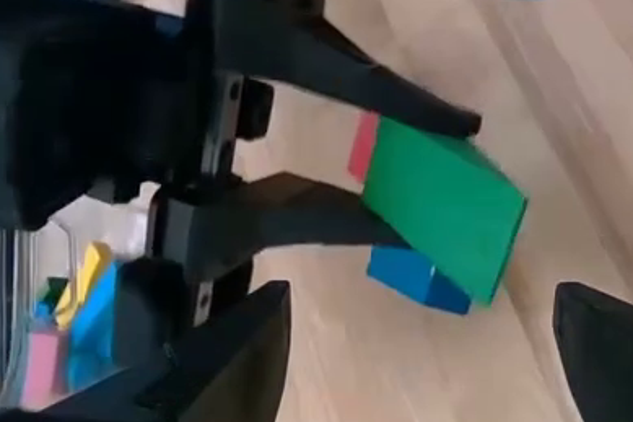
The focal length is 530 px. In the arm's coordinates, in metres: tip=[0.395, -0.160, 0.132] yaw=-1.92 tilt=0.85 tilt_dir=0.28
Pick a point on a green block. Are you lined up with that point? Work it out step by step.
Green block: at (441, 193)
Going straight down, the gripper lands at: (586, 349)
Error right in the picture ≈ -0.004 m
Error up in the picture ≈ 0.034 m
Picture right, in the arm's axes = (cos(yaw), sin(yaw)) = (cos(-1.92), sin(-1.92)) = (-0.342, -0.940)
Picture up, in the arm's axes = (-sin(yaw), cos(yaw)) = (0.940, -0.342)
Move = error right * picture right + error up * picture up = -0.004 * (-0.342, -0.940) + 0.034 * (0.940, -0.342) = (0.033, -0.008) m
Goal = tip + move = (0.395, -0.160) + (0.033, -0.008) = (0.428, -0.168) m
Distance to move = sqrt(0.033^2 + (-0.008)^2) = 0.034 m
Lined up (within 0.02 m)? 0.034 >= 0.02, so no
